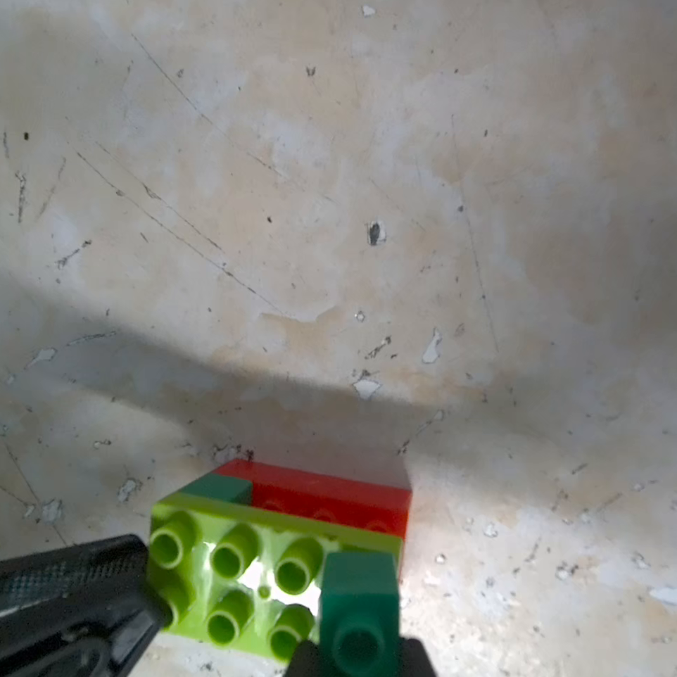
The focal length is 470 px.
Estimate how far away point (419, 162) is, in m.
0.144
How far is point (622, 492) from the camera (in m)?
0.142
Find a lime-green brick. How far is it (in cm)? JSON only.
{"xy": [237, 560], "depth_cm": 11.1}
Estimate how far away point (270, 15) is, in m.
0.148
